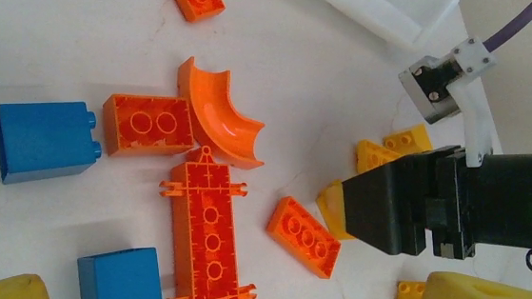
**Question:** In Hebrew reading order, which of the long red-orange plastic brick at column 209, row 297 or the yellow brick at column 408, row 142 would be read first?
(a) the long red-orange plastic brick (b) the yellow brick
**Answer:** (b) the yellow brick

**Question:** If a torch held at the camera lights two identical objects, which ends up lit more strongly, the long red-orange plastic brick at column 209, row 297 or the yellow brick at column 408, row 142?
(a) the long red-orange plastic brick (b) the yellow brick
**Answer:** (a) the long red-orange plastic brick

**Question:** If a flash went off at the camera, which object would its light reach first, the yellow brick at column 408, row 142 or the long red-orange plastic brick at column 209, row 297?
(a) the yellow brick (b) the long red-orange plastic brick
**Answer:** (b) the long red-orange plastic brick

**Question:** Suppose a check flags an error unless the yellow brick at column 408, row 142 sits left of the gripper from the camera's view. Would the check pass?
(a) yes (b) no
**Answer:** (b) no

